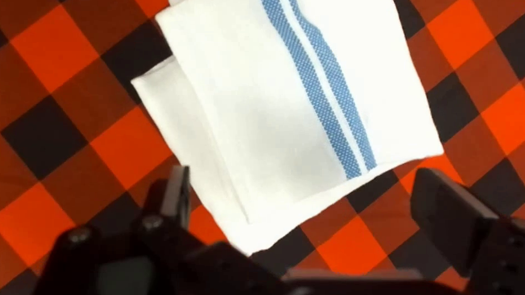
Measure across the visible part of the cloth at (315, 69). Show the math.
Physical size: about 16.4 cm
Edges: (171, 148), (400, 24)
Size in the image = sqrt((400 - 171)^2 + (148 - 24)^2) = 260 px
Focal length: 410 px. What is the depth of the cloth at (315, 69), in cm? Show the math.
Distance from the camera = focal length * physical size / size in the image = 410 * 16.4 / 260 = 25.9 cm
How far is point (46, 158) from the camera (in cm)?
26.5
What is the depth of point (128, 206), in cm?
27.5
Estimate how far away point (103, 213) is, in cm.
27.3
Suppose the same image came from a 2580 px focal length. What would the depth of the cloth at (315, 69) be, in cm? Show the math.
Distance from the camera = focal length * physical size / size in the image = 2580 * 16.4 / 260 = 162.7 cm
